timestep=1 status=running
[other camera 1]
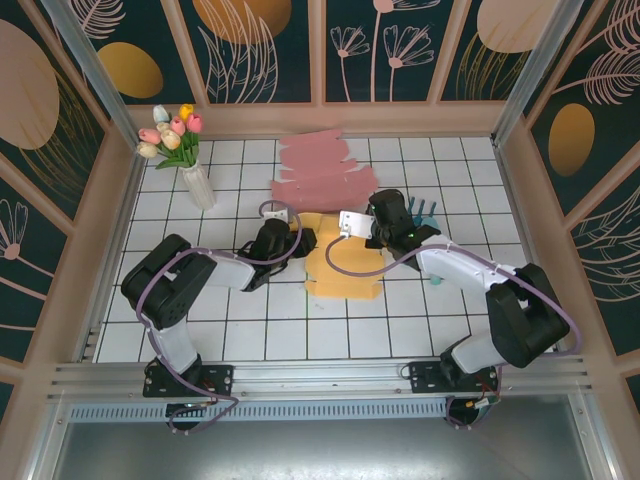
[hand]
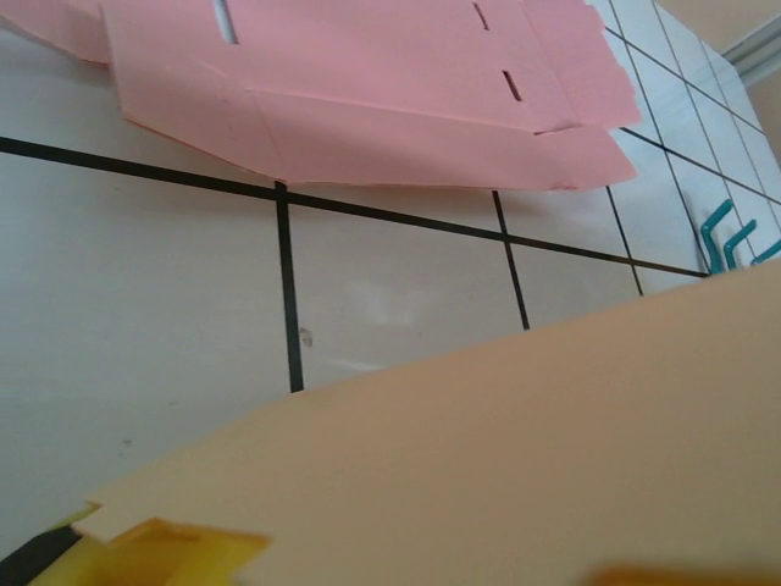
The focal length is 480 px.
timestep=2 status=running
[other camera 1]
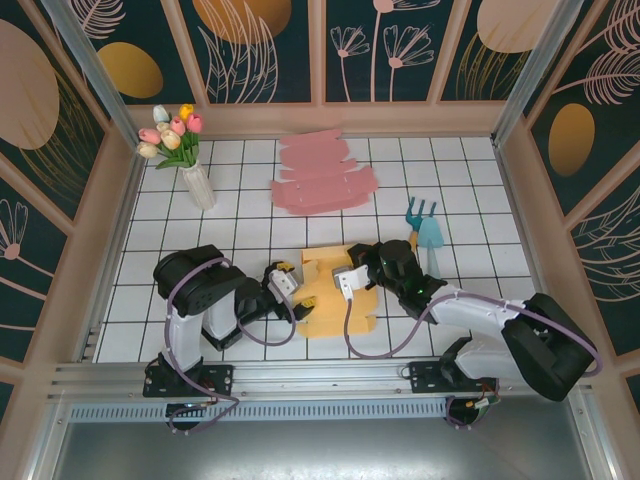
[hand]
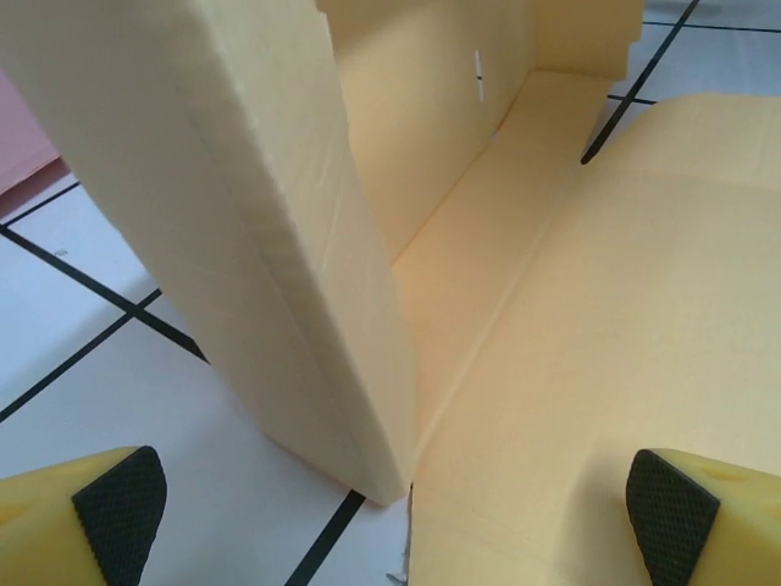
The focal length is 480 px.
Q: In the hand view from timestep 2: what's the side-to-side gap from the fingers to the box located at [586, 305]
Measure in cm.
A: 5.4 cm to the right.
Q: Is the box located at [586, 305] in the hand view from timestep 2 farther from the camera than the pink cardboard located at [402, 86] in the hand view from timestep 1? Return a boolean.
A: False
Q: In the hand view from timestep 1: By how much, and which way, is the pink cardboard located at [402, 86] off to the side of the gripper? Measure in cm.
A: 0.3 cm to the right.
